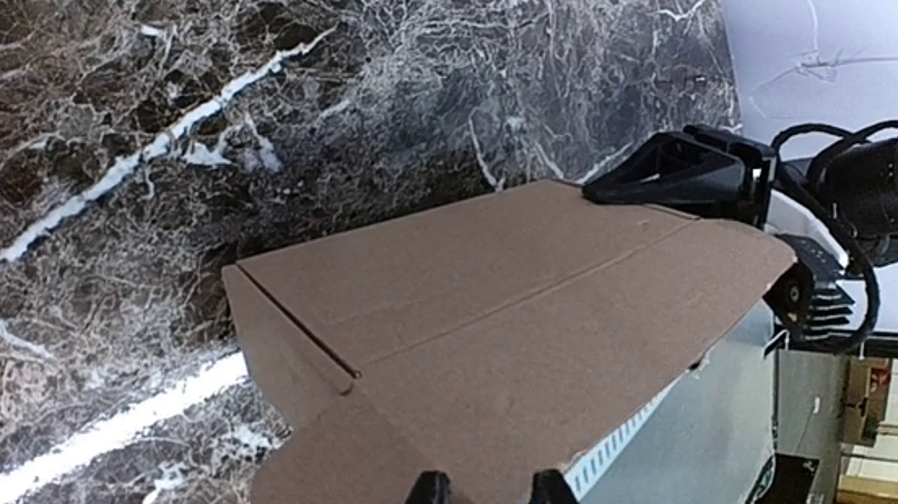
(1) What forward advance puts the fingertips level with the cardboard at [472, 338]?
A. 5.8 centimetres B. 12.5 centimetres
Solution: A. 5.8 centimetres
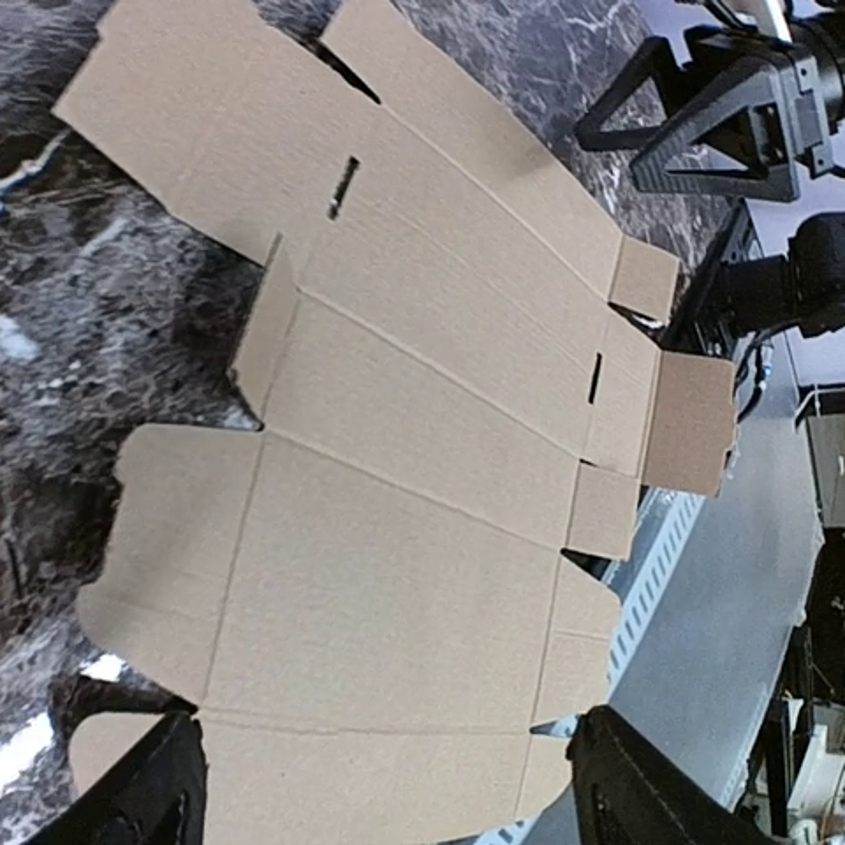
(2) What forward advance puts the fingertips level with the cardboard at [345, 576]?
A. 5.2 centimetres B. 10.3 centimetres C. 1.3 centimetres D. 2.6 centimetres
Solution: B. 10.3 centimetres
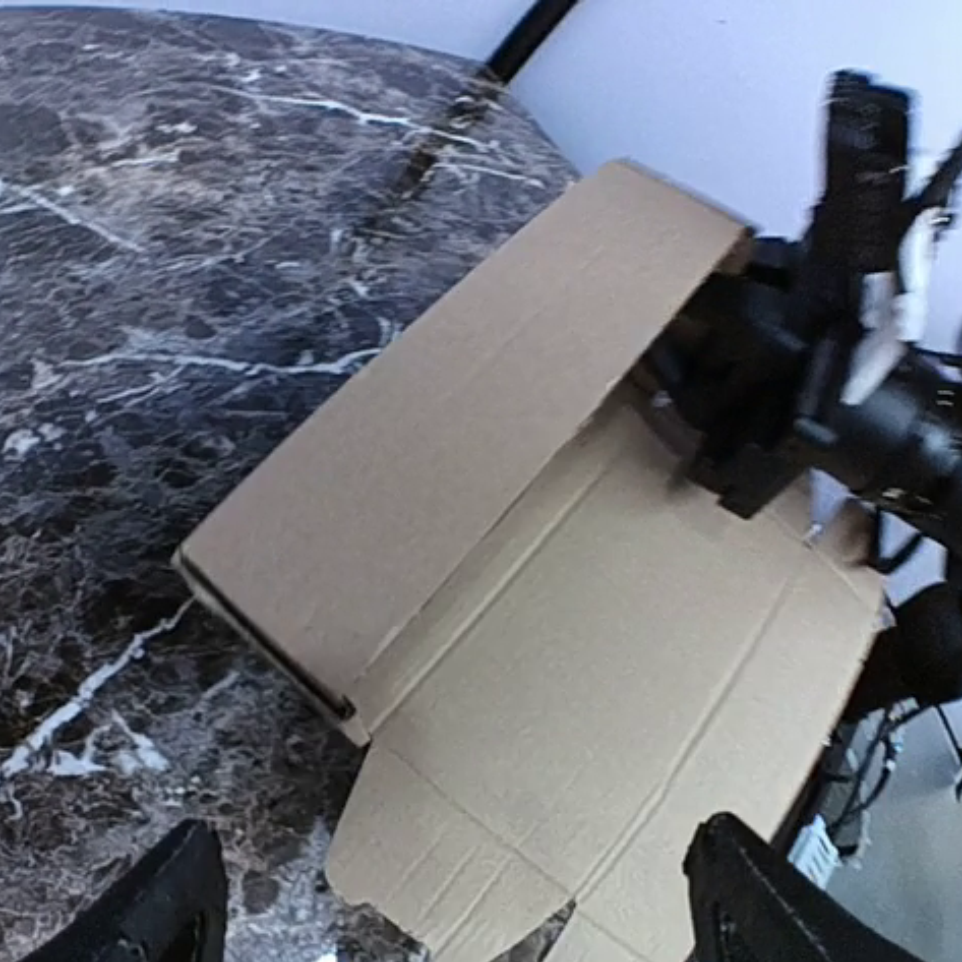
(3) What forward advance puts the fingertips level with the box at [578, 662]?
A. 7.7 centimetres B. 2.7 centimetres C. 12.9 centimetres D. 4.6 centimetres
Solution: C. 12.9 centimetres
